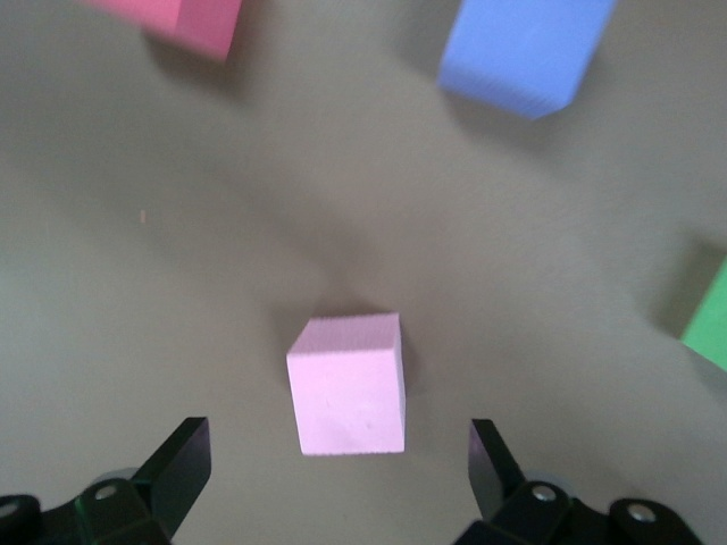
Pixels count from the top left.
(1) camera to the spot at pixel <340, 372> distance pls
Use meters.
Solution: 0.233 meters
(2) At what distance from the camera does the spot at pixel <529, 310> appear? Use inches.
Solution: 11.0 inches
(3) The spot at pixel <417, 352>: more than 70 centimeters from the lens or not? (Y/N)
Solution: N
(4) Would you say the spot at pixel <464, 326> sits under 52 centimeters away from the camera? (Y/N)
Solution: Y
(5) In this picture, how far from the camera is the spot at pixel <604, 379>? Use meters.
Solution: 0.284 meters
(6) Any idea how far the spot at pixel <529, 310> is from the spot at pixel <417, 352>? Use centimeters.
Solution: 7.7 centimeters
